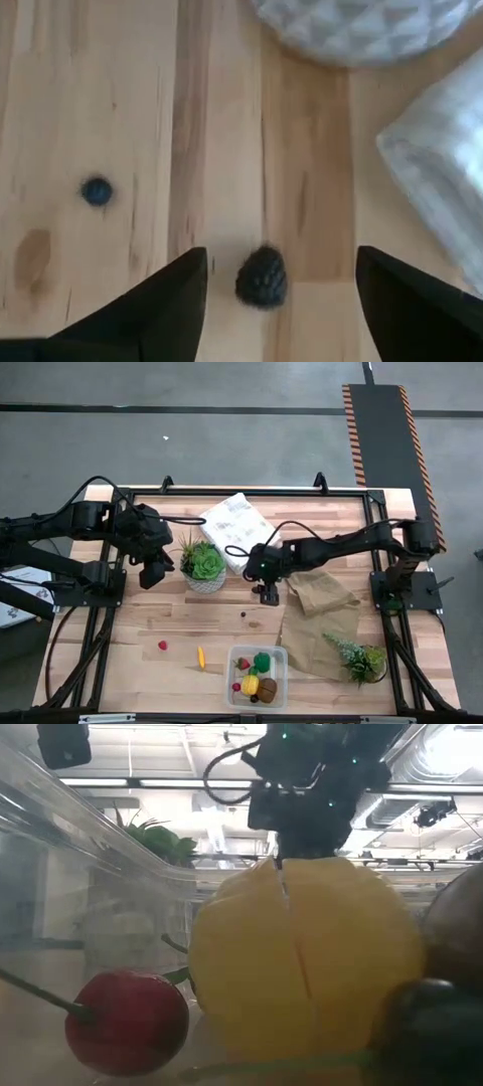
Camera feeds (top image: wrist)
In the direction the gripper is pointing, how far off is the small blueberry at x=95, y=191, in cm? 6.6 cm
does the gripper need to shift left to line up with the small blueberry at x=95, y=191 yes
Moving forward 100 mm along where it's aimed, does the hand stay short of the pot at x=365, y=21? no
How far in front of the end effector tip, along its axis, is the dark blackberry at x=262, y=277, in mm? 37 mm
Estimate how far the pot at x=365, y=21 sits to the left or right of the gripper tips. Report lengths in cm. right by 3.3 cm
